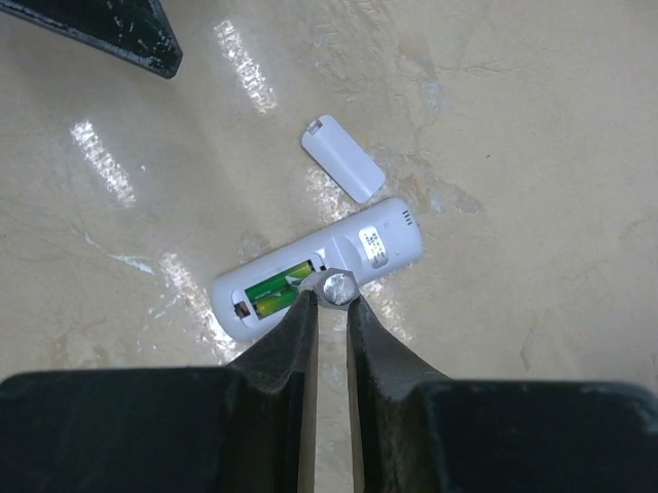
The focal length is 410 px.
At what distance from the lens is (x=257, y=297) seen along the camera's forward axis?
0.823 ft

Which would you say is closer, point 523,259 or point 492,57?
point 492,57

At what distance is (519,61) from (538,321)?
0.192 metres

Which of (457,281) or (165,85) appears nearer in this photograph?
(165,85)

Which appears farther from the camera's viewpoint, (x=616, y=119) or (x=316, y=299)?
(x=616, y=119)

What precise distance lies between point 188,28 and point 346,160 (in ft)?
0.413

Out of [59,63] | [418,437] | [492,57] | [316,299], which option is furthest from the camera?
[492,57]

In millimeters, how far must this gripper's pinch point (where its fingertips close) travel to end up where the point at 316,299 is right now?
18

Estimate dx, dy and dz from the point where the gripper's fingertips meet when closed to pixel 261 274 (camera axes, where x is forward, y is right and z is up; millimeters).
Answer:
(103, -46, 4)

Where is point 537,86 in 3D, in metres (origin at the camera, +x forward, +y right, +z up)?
(0.287, 0.143, 0.119)

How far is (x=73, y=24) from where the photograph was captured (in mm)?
137

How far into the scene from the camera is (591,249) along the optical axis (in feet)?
1.015

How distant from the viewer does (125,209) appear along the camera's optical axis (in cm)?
25.0

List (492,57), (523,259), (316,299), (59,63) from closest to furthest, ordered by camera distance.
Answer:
(316,299) < (59,63) < (492,57) < (523,259)

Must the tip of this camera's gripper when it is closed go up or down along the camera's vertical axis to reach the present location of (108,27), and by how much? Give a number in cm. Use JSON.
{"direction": "up", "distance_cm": 9.9}

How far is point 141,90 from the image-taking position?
244 mm

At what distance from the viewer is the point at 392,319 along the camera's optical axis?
0.288 m

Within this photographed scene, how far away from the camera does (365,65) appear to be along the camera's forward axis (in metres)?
0.265

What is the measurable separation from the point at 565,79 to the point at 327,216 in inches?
7.92

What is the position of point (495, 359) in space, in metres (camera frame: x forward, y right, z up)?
(0.306, 0.120, -0.081)

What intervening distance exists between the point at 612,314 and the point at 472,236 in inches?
5.48

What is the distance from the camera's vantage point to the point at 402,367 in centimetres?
8.1

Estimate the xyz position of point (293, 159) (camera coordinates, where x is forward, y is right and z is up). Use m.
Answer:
(0.264, -0.028, 0.061)

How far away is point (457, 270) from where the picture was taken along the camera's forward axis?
0.292 meters

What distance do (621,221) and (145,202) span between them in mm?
346

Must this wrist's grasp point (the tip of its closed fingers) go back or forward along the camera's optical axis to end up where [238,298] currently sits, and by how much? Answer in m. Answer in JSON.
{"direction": "forward", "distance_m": 0.100}

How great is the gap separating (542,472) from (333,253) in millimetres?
227
